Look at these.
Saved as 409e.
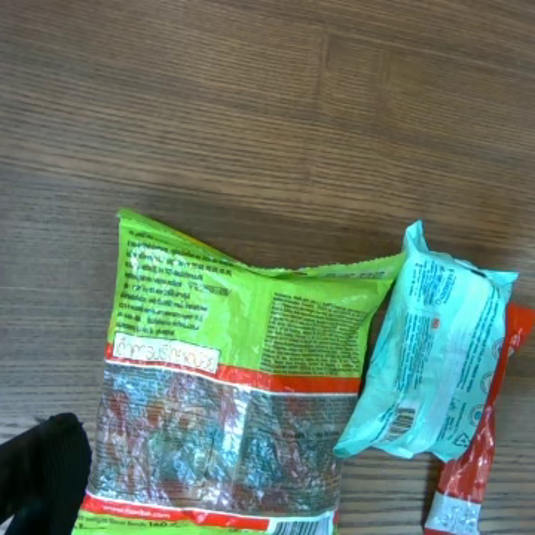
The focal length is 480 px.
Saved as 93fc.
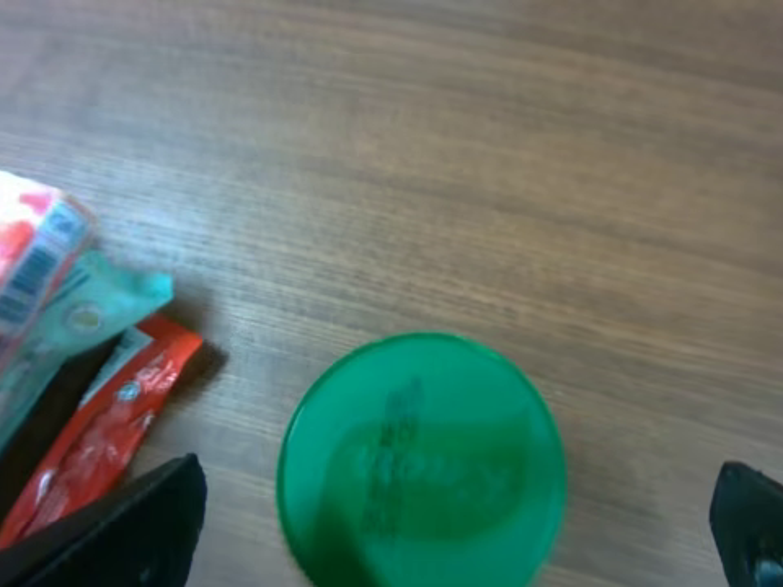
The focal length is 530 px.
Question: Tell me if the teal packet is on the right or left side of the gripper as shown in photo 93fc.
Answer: left

